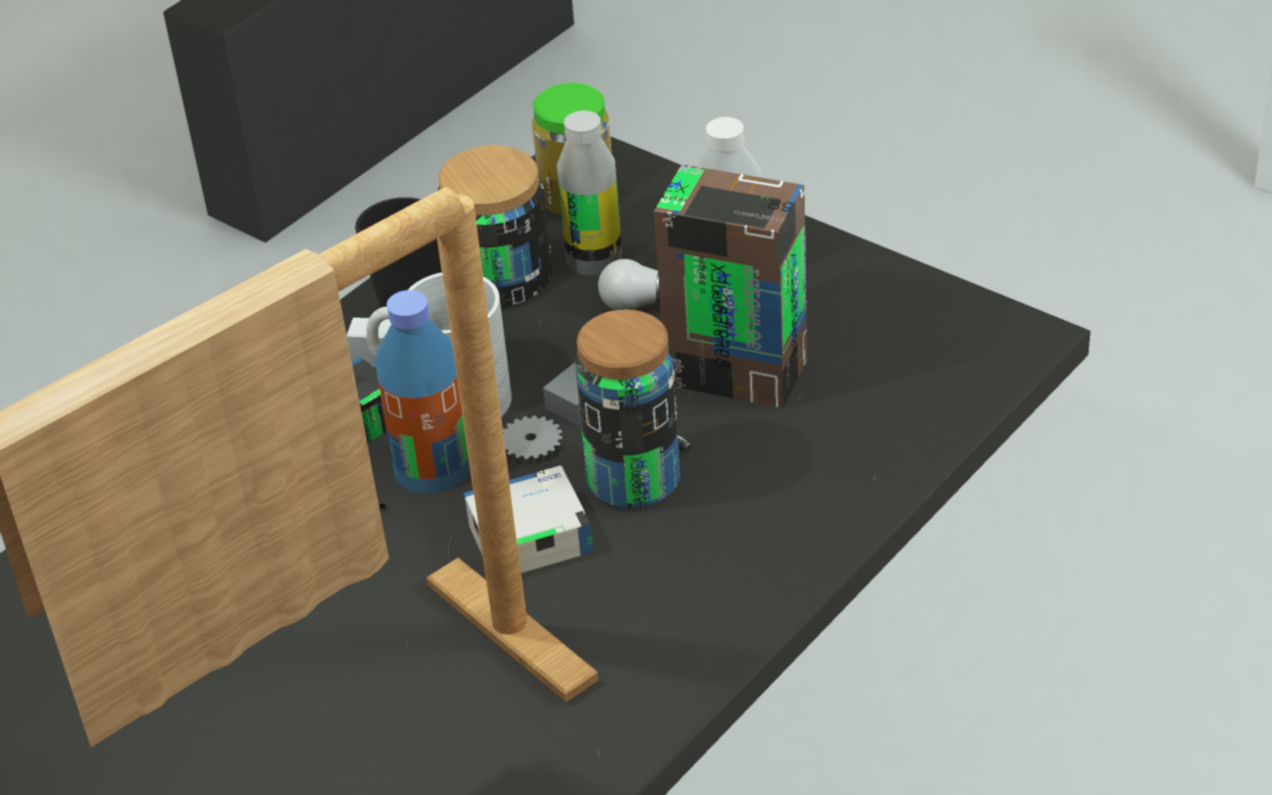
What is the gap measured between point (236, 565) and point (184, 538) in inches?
2.04

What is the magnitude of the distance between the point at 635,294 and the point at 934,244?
51.92 inches

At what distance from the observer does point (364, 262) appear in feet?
4.579

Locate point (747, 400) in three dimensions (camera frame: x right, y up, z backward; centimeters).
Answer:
(8.9, -0.3, -186.6)

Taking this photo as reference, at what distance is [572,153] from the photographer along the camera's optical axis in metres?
1.934

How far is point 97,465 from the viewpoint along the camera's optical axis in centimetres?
132.4

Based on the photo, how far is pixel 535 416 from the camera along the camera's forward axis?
6.093 feet

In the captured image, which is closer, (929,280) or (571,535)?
(571,535)

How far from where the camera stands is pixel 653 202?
2078 millimetres

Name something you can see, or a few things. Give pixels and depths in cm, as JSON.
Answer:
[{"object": "bottle", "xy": [588, 197], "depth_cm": 194.9}, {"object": "jar", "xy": [627, 408], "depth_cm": 170.9}]

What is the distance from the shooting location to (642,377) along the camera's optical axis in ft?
5.574

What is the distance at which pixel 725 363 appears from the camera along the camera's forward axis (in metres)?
1.848

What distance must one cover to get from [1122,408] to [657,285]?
1140 mm

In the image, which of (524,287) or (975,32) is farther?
(975,32)

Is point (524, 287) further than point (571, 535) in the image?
Yes

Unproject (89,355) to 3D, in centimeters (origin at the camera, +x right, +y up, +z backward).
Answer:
(-72.6, 5.6, -311.1)

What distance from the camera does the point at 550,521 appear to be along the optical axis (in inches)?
68.15

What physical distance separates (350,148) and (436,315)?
151.9 centimetres
